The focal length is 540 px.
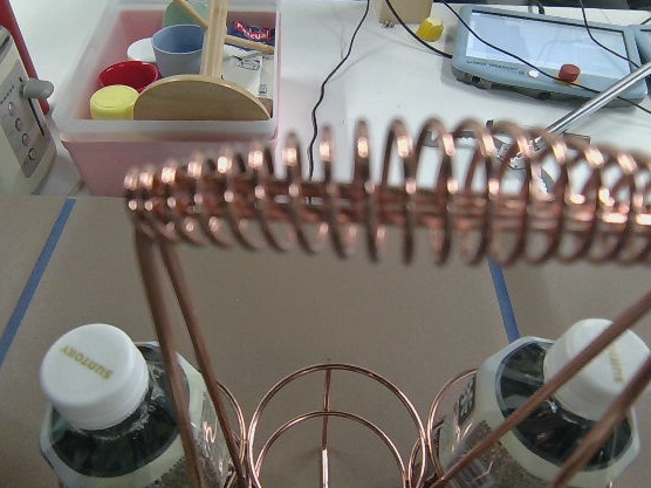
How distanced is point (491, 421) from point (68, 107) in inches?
22.28

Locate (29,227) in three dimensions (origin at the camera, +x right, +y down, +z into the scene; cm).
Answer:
(-27.4, -1.5, 49.8)

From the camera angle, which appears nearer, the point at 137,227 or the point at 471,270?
the point at 137,227

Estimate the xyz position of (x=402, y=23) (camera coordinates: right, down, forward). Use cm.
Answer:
(13.9, -40.0, 99.9)

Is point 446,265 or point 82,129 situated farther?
point 82,129

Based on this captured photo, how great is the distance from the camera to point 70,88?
617 millimetres

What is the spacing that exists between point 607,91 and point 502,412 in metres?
0.746

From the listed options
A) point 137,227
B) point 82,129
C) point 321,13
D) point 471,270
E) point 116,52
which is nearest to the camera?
point 137,227

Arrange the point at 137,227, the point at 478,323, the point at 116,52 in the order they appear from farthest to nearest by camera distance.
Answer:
the point at 116,52 > the point at 478,323 > the point at 137,227

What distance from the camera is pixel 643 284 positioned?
19.03 inches

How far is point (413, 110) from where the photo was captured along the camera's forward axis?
2.731 feet

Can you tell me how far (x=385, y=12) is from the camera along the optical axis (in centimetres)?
100.2

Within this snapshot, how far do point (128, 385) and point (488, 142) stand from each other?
140 mm

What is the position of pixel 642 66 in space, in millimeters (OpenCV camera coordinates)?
(486, -273, 850)

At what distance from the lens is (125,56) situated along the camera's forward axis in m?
0.766

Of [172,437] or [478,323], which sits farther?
[478,323]

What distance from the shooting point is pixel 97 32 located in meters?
0.713

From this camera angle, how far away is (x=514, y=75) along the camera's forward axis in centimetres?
85.2

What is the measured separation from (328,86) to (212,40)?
261 mm

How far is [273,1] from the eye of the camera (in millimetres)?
796

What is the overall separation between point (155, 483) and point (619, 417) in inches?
5.98

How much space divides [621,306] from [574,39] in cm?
64.4

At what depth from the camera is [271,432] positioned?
377mm
